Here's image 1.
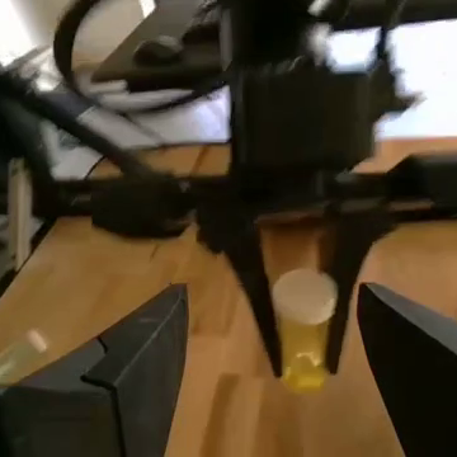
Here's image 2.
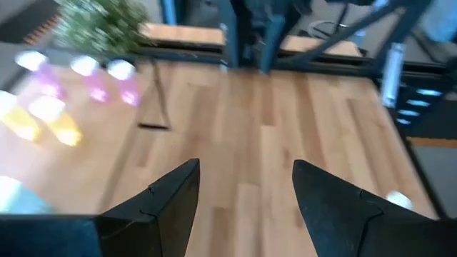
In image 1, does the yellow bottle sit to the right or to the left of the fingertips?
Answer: right
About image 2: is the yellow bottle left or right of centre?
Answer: left
